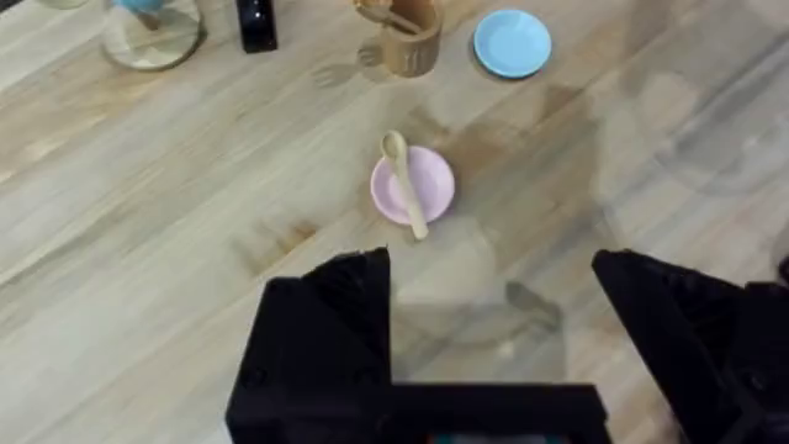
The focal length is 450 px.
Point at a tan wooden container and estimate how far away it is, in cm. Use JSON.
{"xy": [409, 46], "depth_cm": 41.9}
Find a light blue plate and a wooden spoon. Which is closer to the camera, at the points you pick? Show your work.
Light blue plate: pixel (514, 45), depth ≈ 47.1 cm
Wooden spoon: pixel (407, 196), depth ≈ 41.5 cm
Compare the depths: 41.5 < 47.1
Closer to the camera: wooden spoon
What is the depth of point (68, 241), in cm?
41.9
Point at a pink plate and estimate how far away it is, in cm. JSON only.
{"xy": [434, 185], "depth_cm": 43.2}
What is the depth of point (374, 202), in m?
0.432
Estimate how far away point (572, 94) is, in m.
0.463
